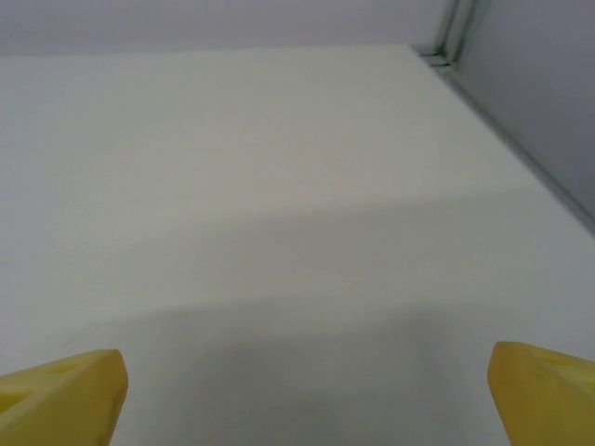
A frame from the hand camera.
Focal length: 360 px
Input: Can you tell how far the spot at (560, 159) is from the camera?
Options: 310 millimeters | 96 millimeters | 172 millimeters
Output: 310 millimeters
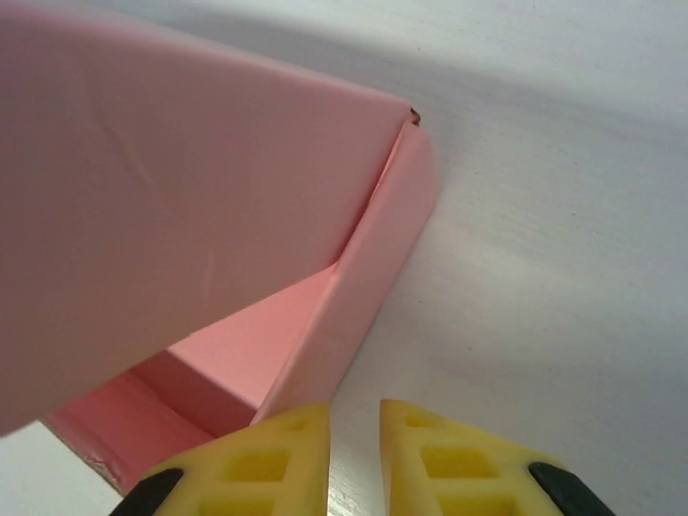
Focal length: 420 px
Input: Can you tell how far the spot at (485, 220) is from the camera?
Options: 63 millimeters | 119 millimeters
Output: 119 millimeters
